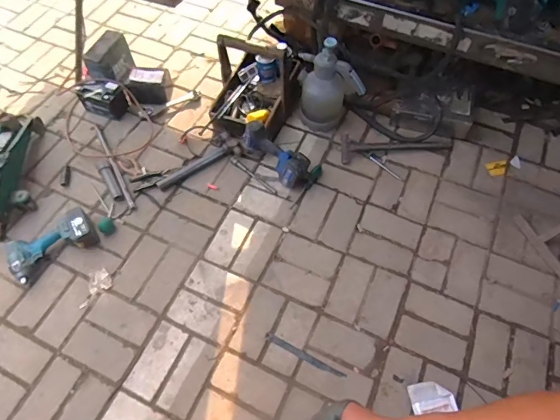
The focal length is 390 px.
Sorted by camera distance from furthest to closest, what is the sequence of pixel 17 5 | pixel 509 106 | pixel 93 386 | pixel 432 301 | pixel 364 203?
pixel 17 5, pixel 509 106, pixel 364 203, pixel 432 301, pixel 93 386

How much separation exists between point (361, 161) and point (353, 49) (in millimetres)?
424

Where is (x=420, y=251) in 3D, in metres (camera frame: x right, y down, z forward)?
(0.423, 0.125, 1.170)

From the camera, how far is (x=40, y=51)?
1612 millimetres

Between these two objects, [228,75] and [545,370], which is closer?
[545,370]

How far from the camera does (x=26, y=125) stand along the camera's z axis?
4.409ft

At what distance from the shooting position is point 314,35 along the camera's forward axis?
1.400m

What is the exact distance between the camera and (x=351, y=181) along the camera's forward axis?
4.249ft

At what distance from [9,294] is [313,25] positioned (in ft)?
4.237

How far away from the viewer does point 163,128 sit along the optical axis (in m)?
1.395

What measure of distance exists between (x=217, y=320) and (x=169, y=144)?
0.638 meters

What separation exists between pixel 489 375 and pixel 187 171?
3.490 feet

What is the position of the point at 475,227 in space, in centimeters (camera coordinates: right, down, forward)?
(60.8, 5.3, 120.9)

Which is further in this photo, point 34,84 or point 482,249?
point 34,84

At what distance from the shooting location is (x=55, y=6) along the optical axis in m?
1.732

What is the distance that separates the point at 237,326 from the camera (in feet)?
3.487

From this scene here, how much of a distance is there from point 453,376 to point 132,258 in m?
0.949

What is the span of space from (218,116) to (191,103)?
183 millimetres

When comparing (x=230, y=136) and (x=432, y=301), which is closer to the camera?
(x=432, y=301)

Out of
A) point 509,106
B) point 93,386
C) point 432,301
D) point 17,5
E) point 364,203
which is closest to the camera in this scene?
point 93,386

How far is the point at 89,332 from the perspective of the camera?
3.470 ft

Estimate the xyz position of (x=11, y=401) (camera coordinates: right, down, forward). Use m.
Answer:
(-0.669, 0.478, 0.969)

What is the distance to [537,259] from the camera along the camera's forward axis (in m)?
1.144
